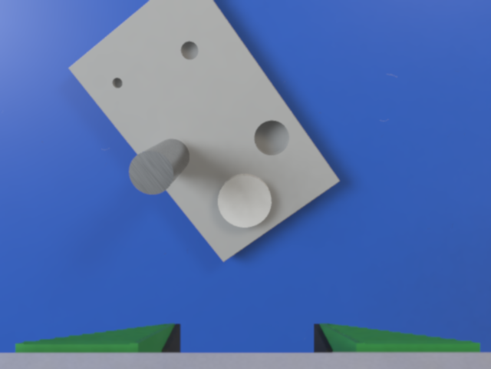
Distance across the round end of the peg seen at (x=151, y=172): 0.026 m
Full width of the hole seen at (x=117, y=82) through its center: 0.007 m
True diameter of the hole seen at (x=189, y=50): 0.012 m
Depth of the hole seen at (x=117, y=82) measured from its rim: 0.005 m
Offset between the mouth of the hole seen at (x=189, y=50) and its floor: 0.006 m
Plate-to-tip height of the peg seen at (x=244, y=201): 0.007 m
